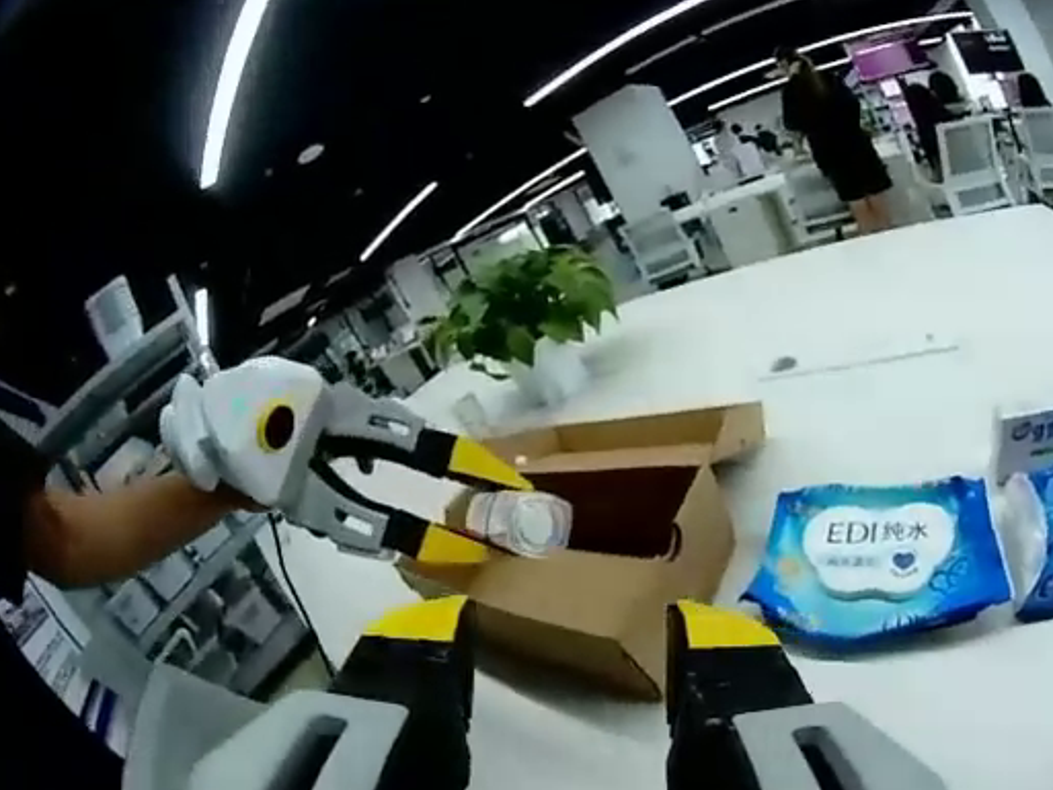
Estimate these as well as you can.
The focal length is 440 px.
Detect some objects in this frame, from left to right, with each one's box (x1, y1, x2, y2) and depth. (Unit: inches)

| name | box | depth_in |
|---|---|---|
| small white box | [189, 521, 232, 562] | 63.1 |
| small white box | [224, 585, 281, 646] | 67.4 |
| open cardboard box | [398, 404, 764, 700] | 14.6 |
| green potted plant | [429, 246, 616, 402] | 29.9 |
| white office chair | [622, 211, 704, 287] | 130.2 |
| blue plastic package | [743, 478, 1010, 644] | 9.0 |
| white office chair | [784, 164, 854, 248] | 99.9 |

